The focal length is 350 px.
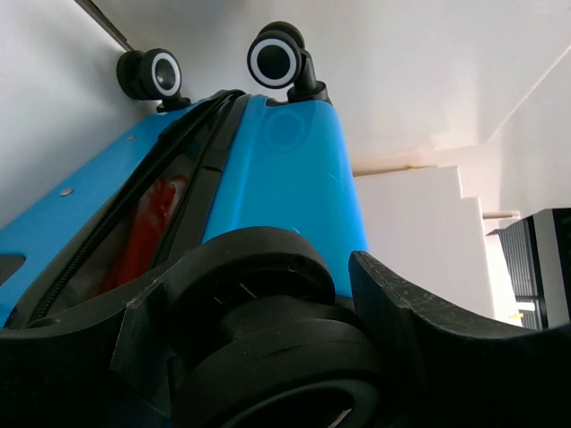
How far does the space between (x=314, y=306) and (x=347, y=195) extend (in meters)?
0.152

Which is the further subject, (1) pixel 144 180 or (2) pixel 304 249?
(1) pixel 144 180

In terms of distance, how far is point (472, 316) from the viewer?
78 mm

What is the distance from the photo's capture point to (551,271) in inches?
117.34

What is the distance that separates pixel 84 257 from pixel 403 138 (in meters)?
0.668

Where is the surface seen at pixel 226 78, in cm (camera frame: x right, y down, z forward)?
(-8.5, -19.5, 50.7)

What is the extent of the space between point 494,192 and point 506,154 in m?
0.341

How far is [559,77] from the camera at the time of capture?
21.00 inches

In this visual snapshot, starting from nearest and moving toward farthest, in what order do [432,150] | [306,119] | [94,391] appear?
[94,391] < [306,119] < [432,150]

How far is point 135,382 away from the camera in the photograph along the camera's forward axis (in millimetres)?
84

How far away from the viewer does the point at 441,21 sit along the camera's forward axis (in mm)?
415

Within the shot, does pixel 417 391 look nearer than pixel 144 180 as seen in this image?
Yes

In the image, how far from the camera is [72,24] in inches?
13.38

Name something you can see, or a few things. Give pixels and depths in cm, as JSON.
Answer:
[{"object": "wheel", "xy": [259, 292], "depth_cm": 10.7}]

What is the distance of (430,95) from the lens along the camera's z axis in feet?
1.875

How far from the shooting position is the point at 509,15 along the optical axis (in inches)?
16.24

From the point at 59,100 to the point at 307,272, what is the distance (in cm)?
32.3

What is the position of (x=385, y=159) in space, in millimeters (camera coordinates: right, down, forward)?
(236, -129, 828)
